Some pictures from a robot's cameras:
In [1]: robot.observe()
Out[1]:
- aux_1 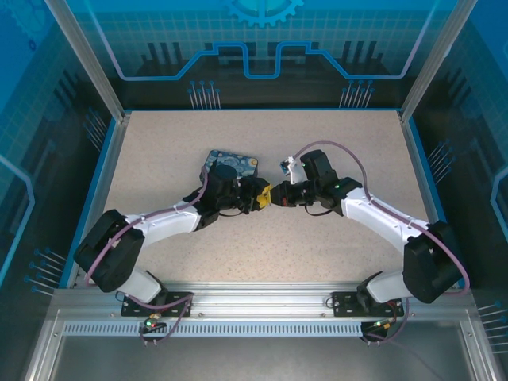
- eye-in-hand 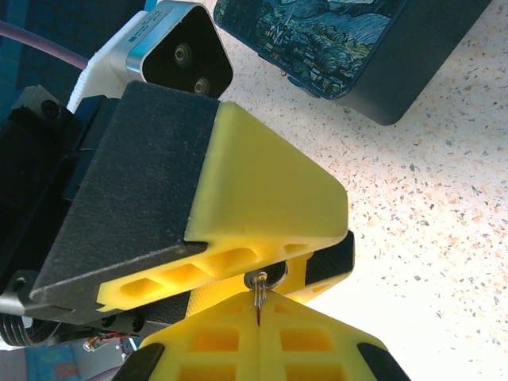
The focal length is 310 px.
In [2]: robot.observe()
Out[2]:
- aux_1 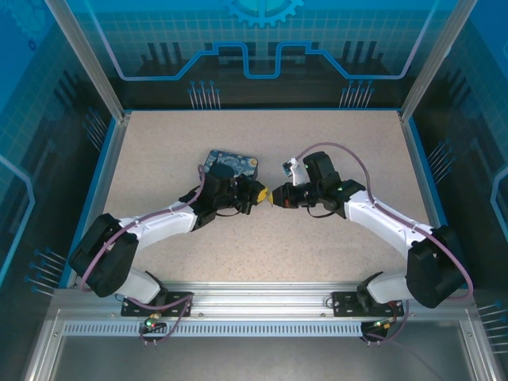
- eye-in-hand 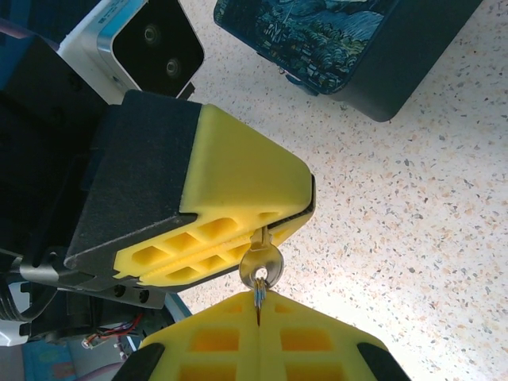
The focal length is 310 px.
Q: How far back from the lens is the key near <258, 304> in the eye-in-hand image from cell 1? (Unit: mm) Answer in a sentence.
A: The key near <258, 304> in the eye-in-hand image from cell 1 sits 81 millimetres from the camera.
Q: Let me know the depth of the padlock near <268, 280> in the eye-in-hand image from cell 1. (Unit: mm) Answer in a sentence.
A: From the lens, the padlock near <268, 280> in the eye-in-hand image from cell 1 is about 96 millimetres away.
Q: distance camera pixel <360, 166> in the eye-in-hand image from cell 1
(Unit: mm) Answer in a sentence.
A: The depth of pixel <360, 166> in the eye-in-hand image from cell 1 is 241 millimetres.
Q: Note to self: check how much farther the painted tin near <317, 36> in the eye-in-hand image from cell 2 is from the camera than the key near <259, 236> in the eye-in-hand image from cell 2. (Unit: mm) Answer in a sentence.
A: The range offset of the painted tin near <317, 36> in the eye-in-hand image from cell 2 beyond the key near <259, 236> in the eye-in-hand image from cell 2 is 96 millimetres.
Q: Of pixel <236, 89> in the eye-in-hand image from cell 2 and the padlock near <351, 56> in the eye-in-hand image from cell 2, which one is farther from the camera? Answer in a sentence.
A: Of the two, the padlock near <351, 56> in the eye-in-hand image from cell 2 and pixel <236, 89> in the eye-in-hand image from cell 2, the farther is pixel <236, 89> in the eye-in-hand image from cell 2.
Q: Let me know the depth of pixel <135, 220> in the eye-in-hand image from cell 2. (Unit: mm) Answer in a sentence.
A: The distance between the lens and pixel <135, 220> in the eye-in-hand image from cell 2 is 78 millimetres.
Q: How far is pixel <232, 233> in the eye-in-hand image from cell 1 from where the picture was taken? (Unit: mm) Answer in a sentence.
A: Pixel <232, 233> in the eye-in-hand image from cell 1 sits 58 millimetres from the camera.
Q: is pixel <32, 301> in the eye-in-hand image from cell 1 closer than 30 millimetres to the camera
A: Nope.
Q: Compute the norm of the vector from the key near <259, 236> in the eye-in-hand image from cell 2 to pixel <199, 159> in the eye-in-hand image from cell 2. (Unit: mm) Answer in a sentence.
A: The segment joining the key near <259, 236> in the eye-in-hand image from cell 2 and pixel <199, 159> in the eye-in-hand image from cell 2 has a length of 30 millimetres.
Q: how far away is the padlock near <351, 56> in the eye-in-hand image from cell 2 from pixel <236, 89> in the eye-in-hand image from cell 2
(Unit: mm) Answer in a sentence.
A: The estimated distance from the padlock near <351, 56> in the eye-in-hand image from cell 2 to pixel <236, 89> in the eye-in-hand image from cell 2 is 209 millimetres.
